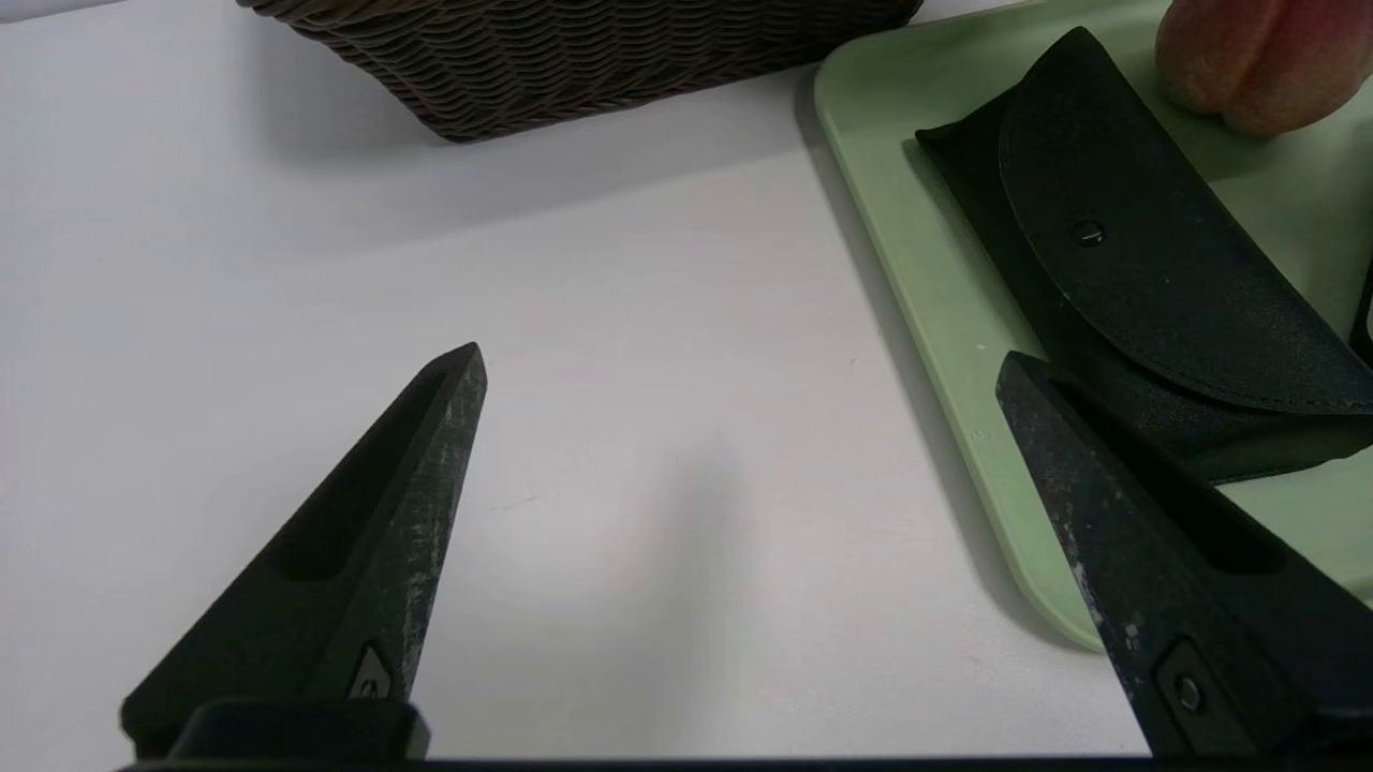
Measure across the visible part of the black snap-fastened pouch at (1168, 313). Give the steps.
Actual size ≈ 16.3 cm
Edges: (991, 101), (1297, 468)
Size in the image = √((1297 − 991)² + (468 − 101)²) = 478 px
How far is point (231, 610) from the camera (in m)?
0.068
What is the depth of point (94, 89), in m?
0.352
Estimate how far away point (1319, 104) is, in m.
0.251
